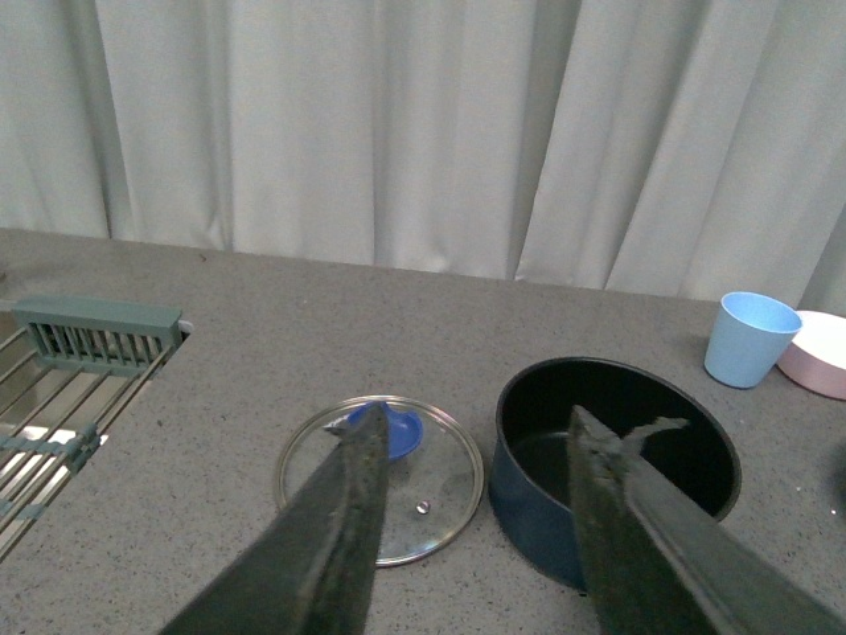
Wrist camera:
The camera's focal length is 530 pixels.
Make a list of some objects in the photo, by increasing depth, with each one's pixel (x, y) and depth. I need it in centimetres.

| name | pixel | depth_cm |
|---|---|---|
| dark blue pot | [529, 499] | 34.5 |
| glass pot lid | [435, 487] | 42.6 |
| light blue cup | [751, 331] | 51.8 |
| pink bowl | [816, 359] | 54.1 |
| metal dish rack | [70, 365] | 62.8 |

